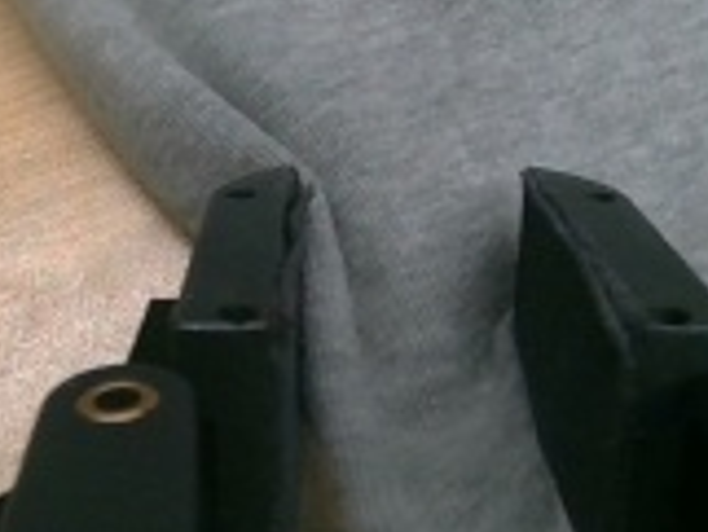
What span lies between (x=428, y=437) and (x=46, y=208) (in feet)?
0.18

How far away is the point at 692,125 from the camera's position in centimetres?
11.3

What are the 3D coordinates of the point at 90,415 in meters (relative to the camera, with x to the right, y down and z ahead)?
(-0.018, 0.010, 0.067)

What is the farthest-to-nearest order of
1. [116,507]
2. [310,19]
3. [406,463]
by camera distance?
[310,19] > [406,463] > [116,507]

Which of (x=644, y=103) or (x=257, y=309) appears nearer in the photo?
(x=257, y=309)

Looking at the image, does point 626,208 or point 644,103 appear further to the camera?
point 644,103

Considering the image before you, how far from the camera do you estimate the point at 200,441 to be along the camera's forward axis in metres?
0.07

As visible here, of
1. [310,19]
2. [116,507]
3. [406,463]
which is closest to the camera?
[116,507]

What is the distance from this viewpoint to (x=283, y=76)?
0.350 ft

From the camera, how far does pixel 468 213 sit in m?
0.10

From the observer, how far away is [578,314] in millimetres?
82

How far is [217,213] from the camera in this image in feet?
0.29

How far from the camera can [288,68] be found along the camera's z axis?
108 mm

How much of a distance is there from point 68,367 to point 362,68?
0.05m

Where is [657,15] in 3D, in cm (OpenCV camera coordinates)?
(3.9, -3.2, 12.3)

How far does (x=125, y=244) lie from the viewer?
0.371 ft

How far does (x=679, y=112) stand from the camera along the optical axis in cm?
11.4

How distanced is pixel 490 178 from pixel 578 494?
3.7 cm

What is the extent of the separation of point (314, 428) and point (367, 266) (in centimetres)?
1.8

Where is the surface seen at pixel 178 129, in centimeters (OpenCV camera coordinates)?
(-1.9, -1.5, 10.0)

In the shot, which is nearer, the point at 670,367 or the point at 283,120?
the point at 670,367
